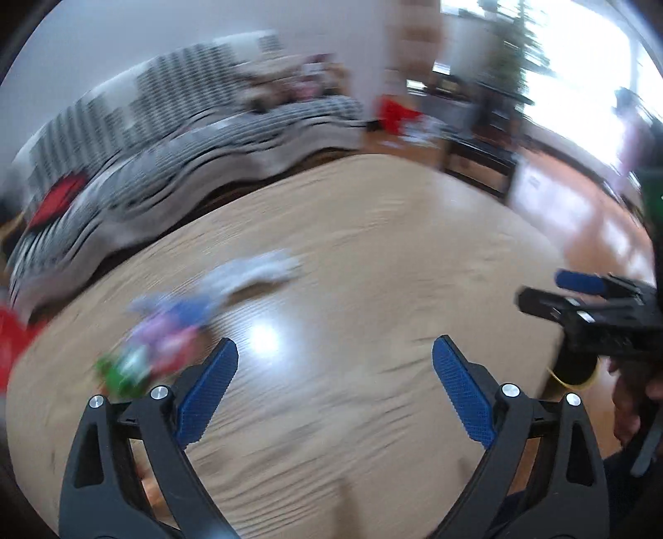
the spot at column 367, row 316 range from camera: 0.262 m
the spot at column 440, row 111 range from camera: 1.956 m
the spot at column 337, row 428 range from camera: 0.186 m
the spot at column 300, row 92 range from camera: 0.867 m
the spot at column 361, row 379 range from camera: 0.216 m
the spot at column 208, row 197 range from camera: 0.742 m
